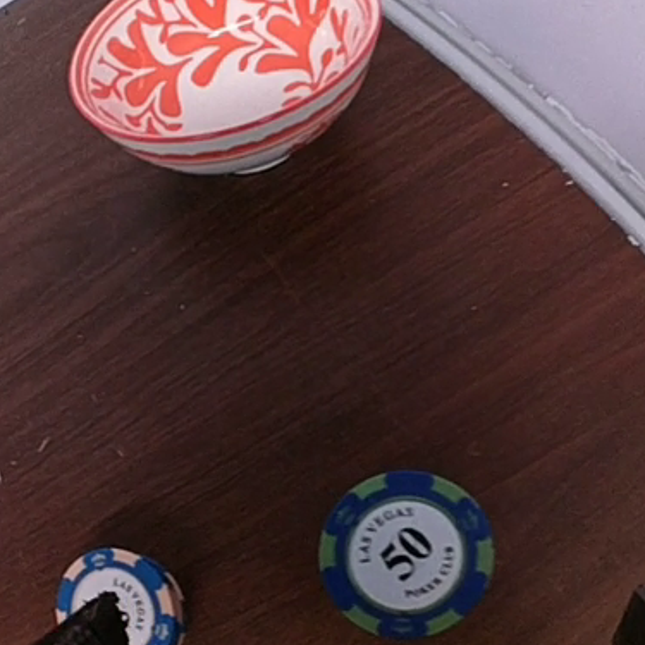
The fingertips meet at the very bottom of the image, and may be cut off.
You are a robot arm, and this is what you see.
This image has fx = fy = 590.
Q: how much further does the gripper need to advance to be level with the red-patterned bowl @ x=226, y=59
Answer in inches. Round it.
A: 8 in or so.
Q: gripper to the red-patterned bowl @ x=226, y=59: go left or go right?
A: Left, that's it.
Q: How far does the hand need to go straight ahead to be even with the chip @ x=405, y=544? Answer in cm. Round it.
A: 3 cm forward.
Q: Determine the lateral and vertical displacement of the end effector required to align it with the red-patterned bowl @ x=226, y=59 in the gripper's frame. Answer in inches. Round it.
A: Go 3 in left and 4 in up.
